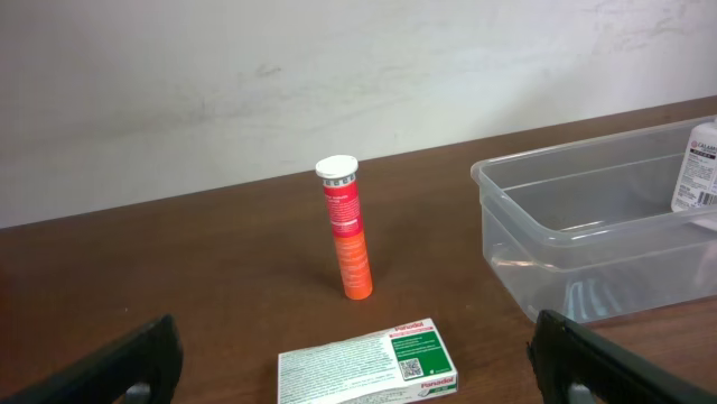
Prompt: Numbering them 1 and 2 from the right in this photo, which gets number 1, the orange tube or the white bottle at 696,189?
A) the orange tube
B) the white bottle
Response: B) the white bottle

Prompt: If you kept only the pixel columns with index below width / 2, would the box at 596,256 still be visible?
A) no
B) yes
Response: A) no

Prompt: Does moving the orange tube a short way to the right in the image take it farther from the white bottle at 696,189?
A) yes
B) no
Response: B) no

